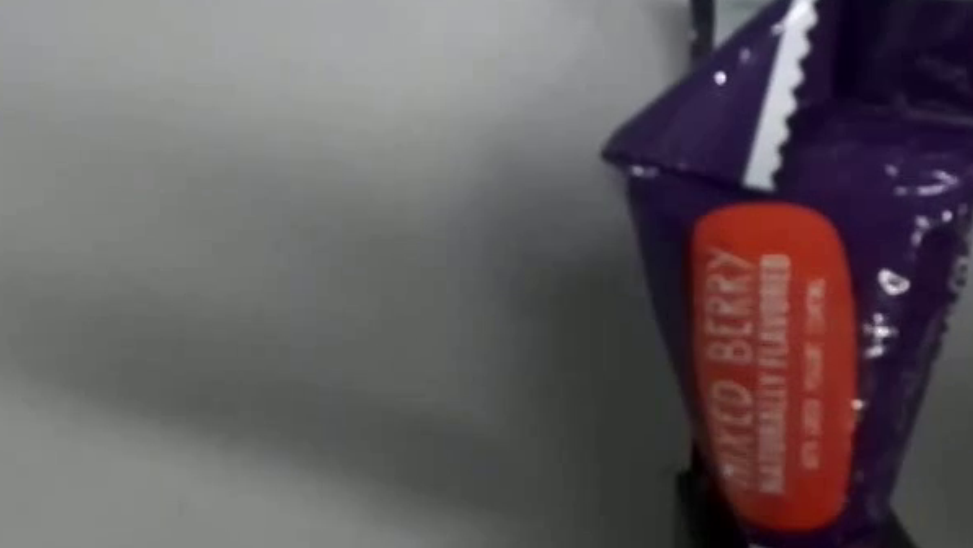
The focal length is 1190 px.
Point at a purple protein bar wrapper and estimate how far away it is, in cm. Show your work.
Location: (815, 162)
Endpoints: (626, 184), (950, 309)
Size in pixels = √((950 − 626)² + (309 − 184)²) = 347 px
Physical size ≈ 3.8 cm
Depth = focal length × physical size ÷ size in pixels = 1190 × 3.8 ÷ 347 = 13.0 cm
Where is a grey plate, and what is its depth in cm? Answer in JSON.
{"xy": [83, 366], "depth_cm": 17.2}
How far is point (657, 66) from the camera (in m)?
0.156
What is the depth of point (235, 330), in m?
0.170
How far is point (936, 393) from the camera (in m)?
0.169
